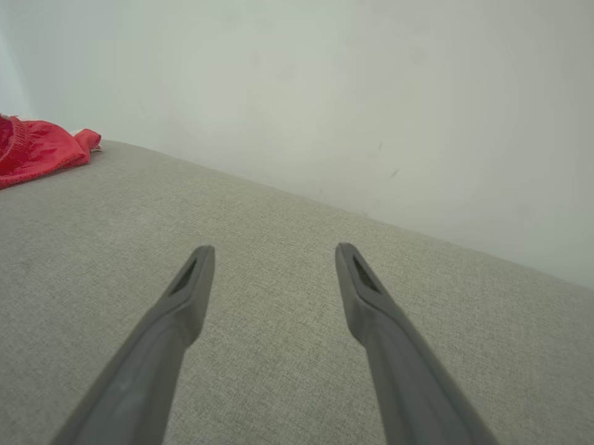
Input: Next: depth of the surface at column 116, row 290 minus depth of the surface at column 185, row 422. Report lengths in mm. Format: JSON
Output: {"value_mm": 64}
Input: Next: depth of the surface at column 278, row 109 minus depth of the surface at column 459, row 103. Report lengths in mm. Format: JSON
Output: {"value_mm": 120}
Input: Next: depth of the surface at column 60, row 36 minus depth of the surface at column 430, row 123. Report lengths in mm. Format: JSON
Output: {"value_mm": 260}
